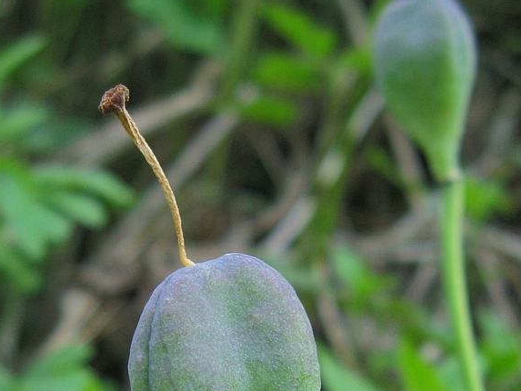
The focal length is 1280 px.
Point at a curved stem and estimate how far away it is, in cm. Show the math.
Position in the image: (135, 134)
Edge pixels: (111, 88), (193, 265)
Size in pixels = √((193 − 111)² + (265 − 88)²) = 195 px
True size ≈ 1.6 cm
Depth = focal length × true size ÷ size in pixels = 1280 × 1.6 ÷ 195 = 10.5 cm
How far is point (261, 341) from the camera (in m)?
0.10
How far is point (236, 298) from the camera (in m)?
0.10
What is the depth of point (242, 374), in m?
0.10
